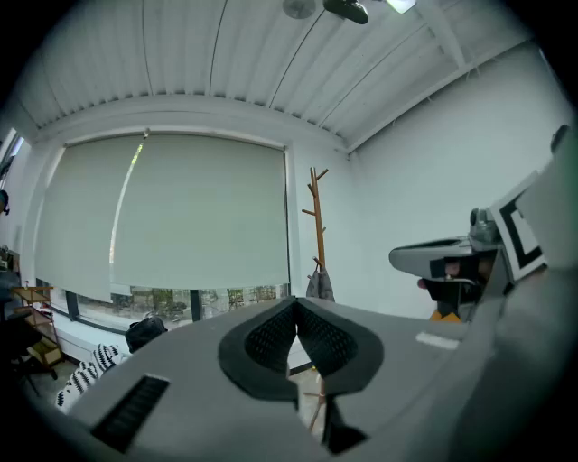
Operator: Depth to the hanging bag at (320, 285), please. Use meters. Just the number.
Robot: 0.64
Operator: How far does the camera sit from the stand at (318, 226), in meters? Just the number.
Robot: 0.74
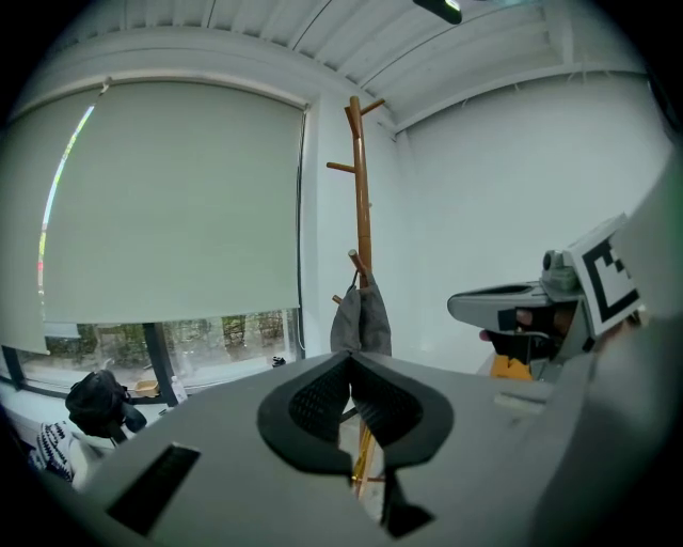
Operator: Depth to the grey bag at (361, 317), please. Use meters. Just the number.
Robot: 0.34
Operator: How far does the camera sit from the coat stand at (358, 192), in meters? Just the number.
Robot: 0.39
